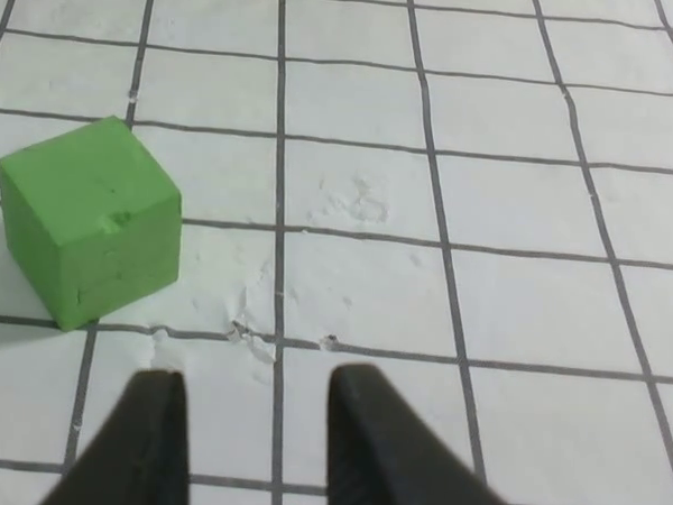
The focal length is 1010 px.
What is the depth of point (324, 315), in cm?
26.7
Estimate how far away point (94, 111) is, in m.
0.320
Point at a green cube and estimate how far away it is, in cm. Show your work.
Pixel: (90, 196)
Opposite edges: (54, 138), (132, 301)
Size in the image = √((132 − 54)² + (301 − 138)²) = 181 px
Real size ≈ 4.6 cm
Distance = focal length × real size ÷ size in the image = 1010 × 4.6 ÷ 181 = 25.7 cm
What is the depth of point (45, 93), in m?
0.323
